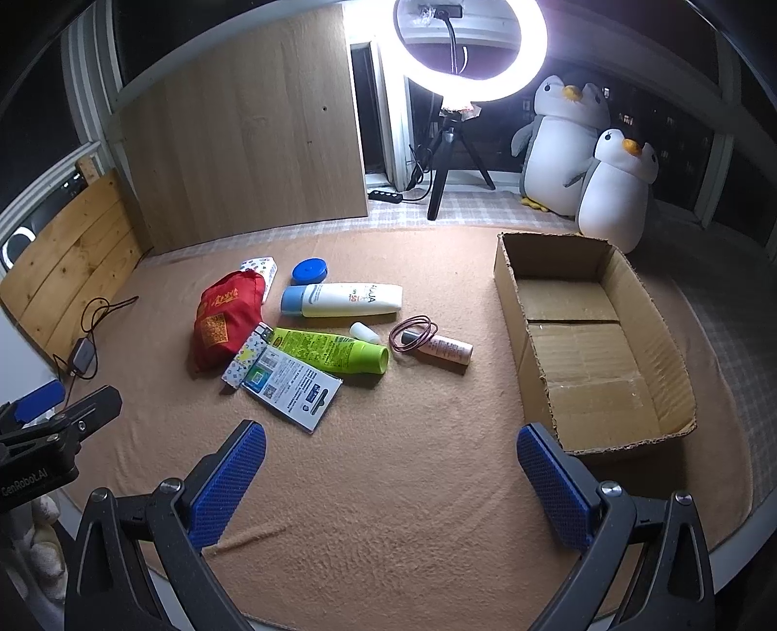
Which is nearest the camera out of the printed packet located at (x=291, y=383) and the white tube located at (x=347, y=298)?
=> The printed packet.
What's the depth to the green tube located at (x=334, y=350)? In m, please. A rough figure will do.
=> About 0.30 m.
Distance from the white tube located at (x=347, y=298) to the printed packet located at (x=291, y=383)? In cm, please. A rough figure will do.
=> About 11 cm.
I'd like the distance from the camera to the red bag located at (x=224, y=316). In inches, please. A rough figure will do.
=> About 12 in.
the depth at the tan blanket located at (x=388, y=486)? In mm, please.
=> About 225 mm.
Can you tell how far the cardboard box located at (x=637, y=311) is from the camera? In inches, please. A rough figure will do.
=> About 10 in.
